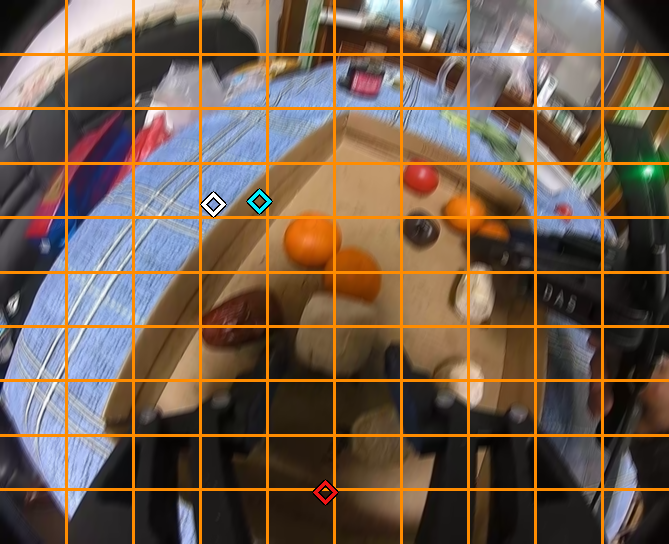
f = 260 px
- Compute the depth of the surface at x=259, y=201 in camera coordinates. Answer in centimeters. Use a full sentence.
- The z-distance from the camera to the surface at x=259, y=201 is 14.9 cm.
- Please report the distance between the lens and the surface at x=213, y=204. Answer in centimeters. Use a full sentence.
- Relative to the camera, the surface at x=213, y=204 sits at a depth of 17.2 cm.
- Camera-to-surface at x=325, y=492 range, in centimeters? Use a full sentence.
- The z-distance from the camera to the surface at x=325, y=492 is 9.7 cm.
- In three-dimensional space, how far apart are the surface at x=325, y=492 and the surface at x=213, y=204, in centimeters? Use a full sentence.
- Taking depth into account, the surface at x=325, y=492 and the surface at x=213, y=204 are 20.0 cm apart.
